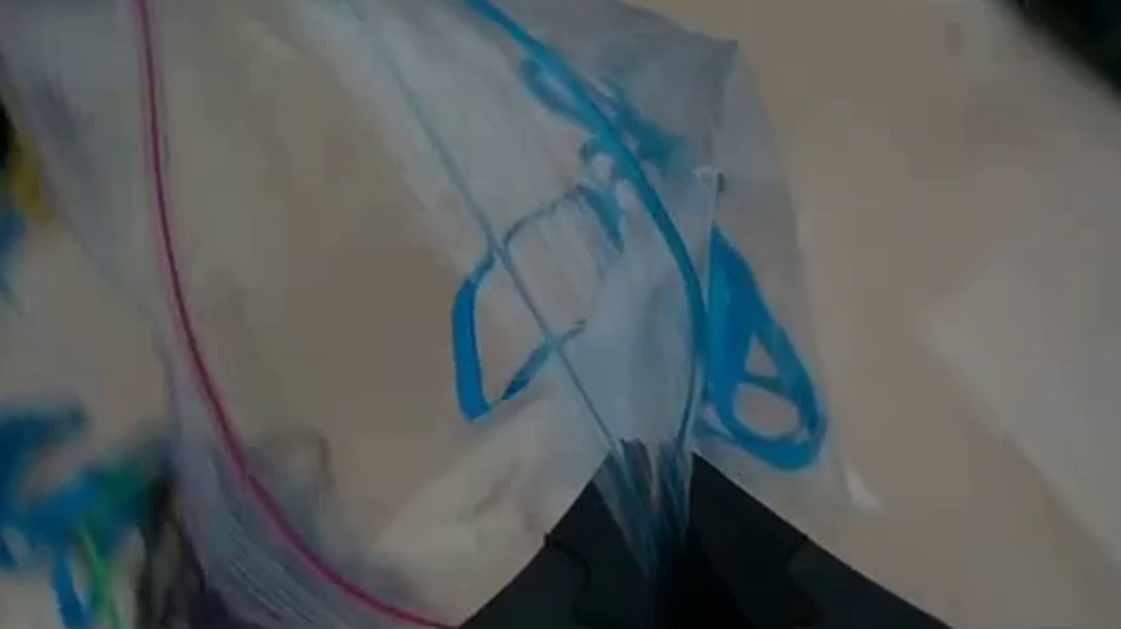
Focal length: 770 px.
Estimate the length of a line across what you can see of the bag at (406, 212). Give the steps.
Actual span ≈ 29.2 cm
Endpoints: (127, 291), (760, 113)
Apparent span = √((760 - 127)² + (291 - 113)²) = 658 px
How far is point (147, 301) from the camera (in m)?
0.34
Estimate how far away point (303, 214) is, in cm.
33.9
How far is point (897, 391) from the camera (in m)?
0.27
